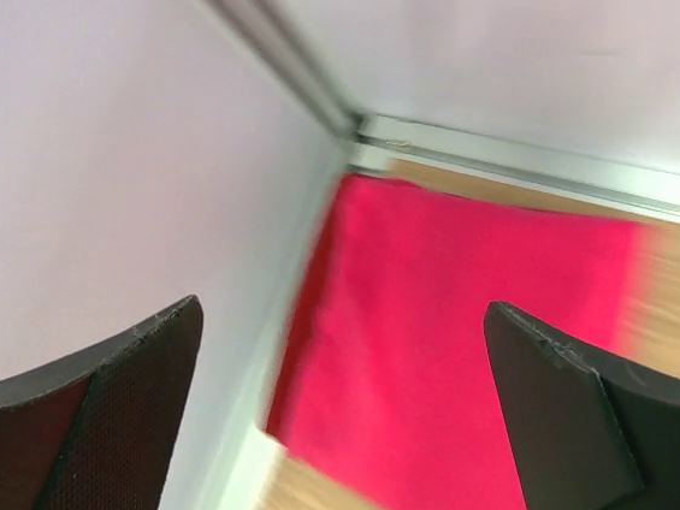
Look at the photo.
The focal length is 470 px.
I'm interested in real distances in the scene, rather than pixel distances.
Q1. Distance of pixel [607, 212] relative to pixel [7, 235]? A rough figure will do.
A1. 36 centimetres.

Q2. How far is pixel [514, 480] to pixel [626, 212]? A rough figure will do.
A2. 20 centimetres.

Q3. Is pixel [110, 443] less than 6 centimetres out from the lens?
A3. No.

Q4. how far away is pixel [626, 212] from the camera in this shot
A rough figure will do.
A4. 32 centimetres.

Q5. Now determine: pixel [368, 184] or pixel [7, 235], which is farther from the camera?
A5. Pixel [368, 184].

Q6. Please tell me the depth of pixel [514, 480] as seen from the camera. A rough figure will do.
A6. 30 centimetres.

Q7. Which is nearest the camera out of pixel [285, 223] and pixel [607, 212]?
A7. Pixel [607, 212].

